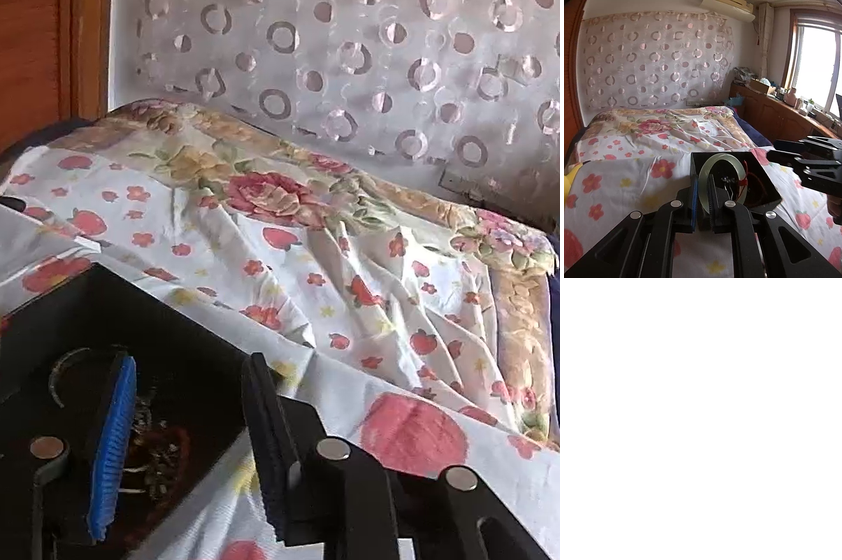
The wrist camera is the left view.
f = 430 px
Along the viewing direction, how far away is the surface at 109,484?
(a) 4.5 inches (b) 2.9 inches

(b) 2.9 inches

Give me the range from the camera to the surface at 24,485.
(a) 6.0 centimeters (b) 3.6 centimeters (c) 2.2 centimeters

(a) 6.0 centimeters

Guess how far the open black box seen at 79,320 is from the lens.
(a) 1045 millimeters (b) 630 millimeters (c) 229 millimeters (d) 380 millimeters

(c) 229 millimeters

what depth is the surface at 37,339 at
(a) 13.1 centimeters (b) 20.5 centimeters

(b) 20.5 centimeters

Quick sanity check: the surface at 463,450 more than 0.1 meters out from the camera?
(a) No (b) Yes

(b) Yes

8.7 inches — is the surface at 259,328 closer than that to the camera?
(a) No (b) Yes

(a) No

